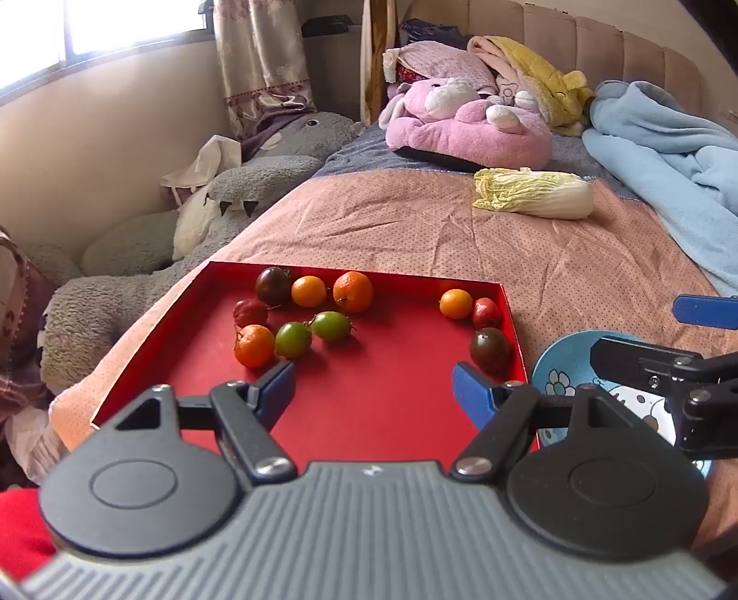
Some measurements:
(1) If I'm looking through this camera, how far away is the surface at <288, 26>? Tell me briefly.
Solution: Roughly 1.158 m.
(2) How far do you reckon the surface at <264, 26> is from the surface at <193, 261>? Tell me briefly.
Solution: 1.104 m
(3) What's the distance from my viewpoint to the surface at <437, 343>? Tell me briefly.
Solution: 0.316 m from the camera.
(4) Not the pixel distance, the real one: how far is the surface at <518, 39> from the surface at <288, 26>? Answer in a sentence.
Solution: My estimate is 1.183 m.
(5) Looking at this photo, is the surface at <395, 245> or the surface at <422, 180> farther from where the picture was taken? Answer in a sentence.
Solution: That would be the surface at <422, 180>.
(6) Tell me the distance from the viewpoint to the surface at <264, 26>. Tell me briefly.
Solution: About 1.119 m.
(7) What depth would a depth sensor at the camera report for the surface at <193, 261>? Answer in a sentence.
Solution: It's about 0.803 m away.
